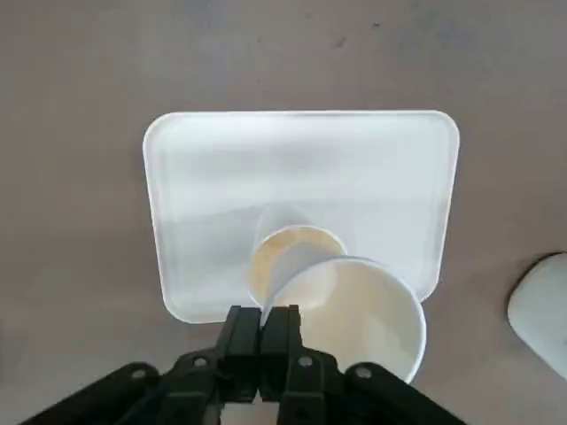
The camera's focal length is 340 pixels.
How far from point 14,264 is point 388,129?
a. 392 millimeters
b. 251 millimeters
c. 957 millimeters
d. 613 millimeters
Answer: a. 392 millimeters
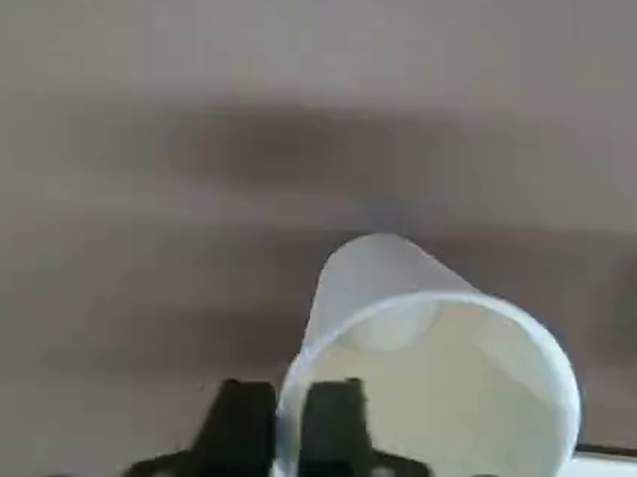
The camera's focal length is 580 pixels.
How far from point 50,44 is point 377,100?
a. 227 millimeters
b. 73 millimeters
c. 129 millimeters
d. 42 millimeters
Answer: c. 129 millimeters
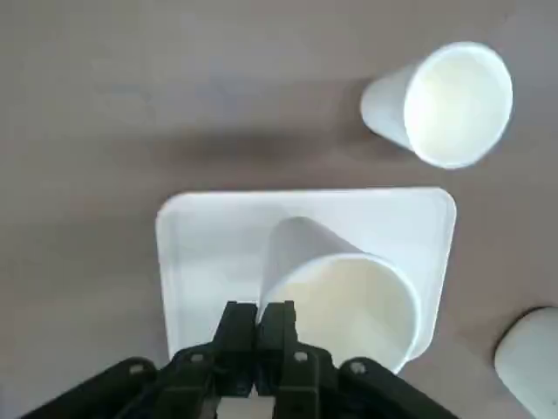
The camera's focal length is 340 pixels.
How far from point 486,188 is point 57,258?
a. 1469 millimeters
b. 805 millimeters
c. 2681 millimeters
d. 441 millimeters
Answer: d. 441 millimeters
